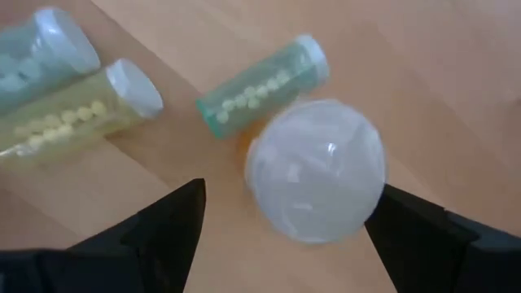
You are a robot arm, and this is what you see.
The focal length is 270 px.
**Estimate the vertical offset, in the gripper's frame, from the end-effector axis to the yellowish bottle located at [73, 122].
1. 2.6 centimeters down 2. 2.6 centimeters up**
2.

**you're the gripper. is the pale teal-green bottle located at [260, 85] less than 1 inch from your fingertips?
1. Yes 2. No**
2.

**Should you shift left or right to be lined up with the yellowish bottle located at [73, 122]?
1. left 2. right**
1.

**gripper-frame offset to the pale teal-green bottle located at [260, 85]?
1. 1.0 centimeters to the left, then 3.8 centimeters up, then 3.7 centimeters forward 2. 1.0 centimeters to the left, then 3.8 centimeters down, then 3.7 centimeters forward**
1.

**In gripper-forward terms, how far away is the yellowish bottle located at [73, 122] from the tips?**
1.2 centimeters

